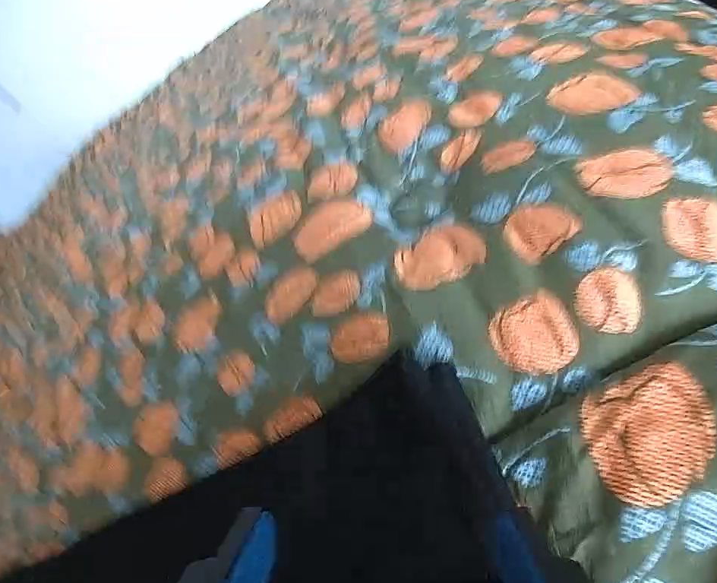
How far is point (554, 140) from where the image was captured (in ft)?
0.811

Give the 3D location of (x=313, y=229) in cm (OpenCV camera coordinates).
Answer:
(-3.3, -4.6, 34.3)

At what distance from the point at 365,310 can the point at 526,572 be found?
0.184 metres

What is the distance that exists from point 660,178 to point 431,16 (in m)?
0.440

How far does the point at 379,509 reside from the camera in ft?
0.552

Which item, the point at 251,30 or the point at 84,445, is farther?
the point at 251,30

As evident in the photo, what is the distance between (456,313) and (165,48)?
1.808m

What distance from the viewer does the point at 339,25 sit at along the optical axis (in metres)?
0.693

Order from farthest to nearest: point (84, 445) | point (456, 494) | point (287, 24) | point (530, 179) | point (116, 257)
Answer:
point (287, 24)
point (116, 257)
point (84, 445)
point (530, 179)
point (456, 494)

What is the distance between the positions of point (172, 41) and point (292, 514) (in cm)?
186.3

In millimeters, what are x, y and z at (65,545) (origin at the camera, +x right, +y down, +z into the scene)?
(-261, 201, 304)

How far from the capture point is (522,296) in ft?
0.659

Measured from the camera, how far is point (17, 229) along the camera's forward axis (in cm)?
152.7

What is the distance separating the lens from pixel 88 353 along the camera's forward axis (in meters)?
0.474

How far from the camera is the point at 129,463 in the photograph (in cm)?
31.1

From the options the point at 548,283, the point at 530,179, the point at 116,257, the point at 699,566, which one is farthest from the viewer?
the point at 116,257

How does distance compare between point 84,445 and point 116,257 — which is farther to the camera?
point 116,257

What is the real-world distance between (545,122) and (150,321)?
0.371 m

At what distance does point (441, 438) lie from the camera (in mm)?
173

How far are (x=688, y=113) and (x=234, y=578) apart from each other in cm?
29.7

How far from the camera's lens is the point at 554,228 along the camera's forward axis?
0.690 feet

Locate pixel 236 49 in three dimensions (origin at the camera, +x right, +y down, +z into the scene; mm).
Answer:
(-310, -638, 1066)

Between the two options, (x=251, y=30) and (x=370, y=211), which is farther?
(x=251, y=30)
